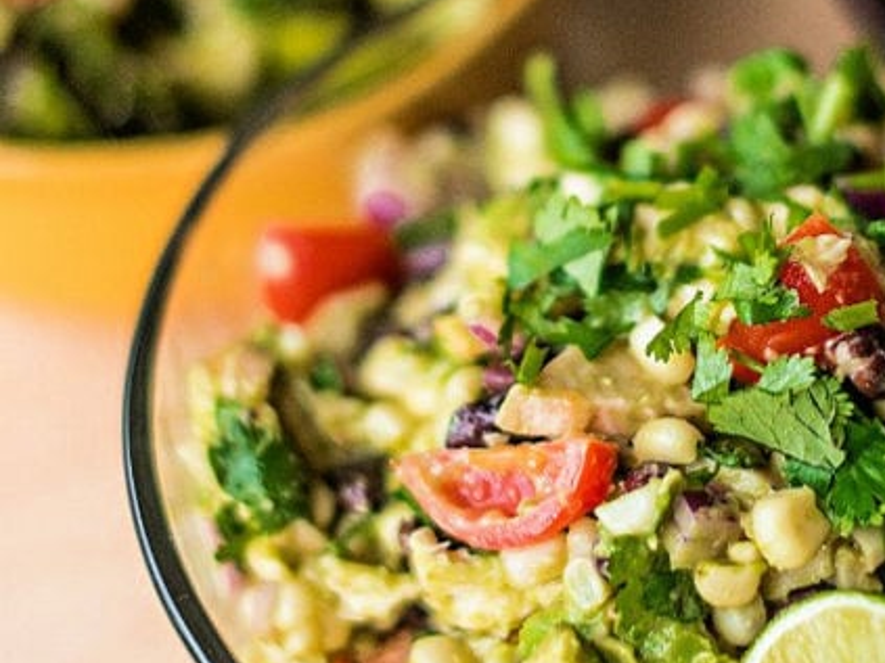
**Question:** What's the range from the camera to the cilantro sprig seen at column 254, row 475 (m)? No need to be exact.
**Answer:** 0.35m.

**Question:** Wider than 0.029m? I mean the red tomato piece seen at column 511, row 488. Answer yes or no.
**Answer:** No.

